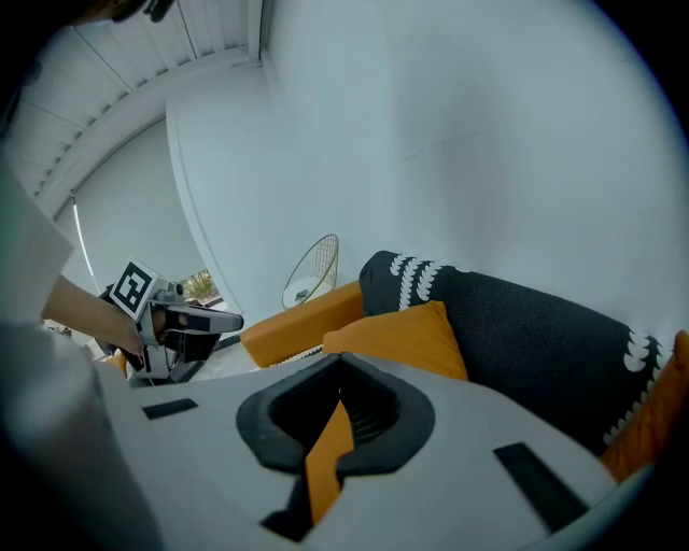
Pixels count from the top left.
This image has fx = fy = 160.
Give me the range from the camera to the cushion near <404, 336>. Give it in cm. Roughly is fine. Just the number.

32

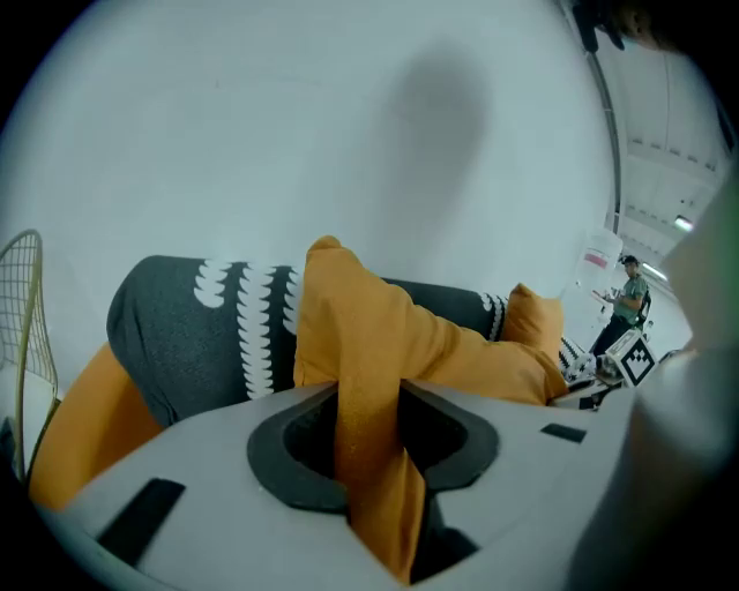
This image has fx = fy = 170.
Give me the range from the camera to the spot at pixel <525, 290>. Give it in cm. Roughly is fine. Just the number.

35

